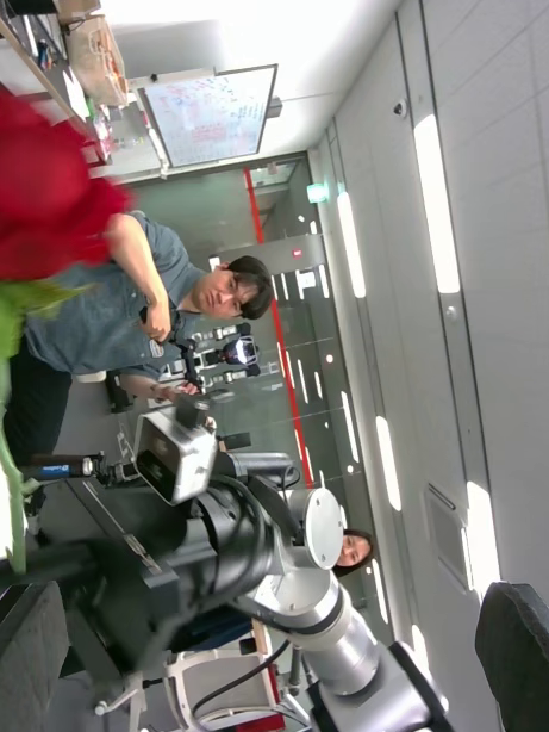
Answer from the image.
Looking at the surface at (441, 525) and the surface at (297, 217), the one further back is the surface at (297, 217).
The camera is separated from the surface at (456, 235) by 3.15 meters.
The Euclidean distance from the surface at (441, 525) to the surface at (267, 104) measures 3.85 meters.
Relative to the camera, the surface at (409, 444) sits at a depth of 4.58 meters.
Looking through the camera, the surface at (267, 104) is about 3.64 meters away.
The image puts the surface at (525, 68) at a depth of 2.31 meters.
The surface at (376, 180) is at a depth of 4.21 meters.
